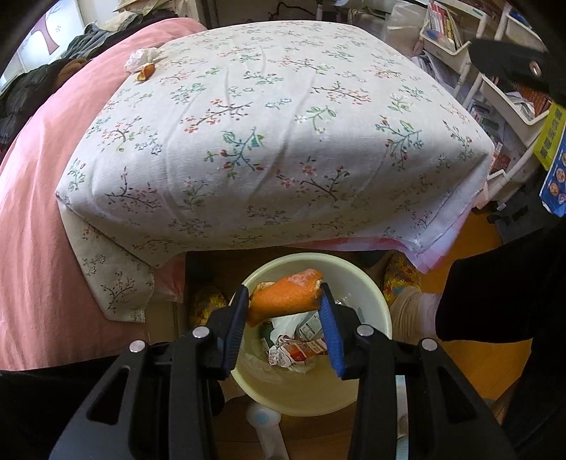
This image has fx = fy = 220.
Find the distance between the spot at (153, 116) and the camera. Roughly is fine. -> around 6 in
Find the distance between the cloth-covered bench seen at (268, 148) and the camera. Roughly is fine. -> around 5 in
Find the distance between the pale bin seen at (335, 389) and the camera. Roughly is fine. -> around 10 in
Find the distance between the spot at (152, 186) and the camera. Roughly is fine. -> around 6 in
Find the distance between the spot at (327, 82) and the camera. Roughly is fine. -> around 7 in
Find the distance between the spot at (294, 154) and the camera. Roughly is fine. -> around 6 in
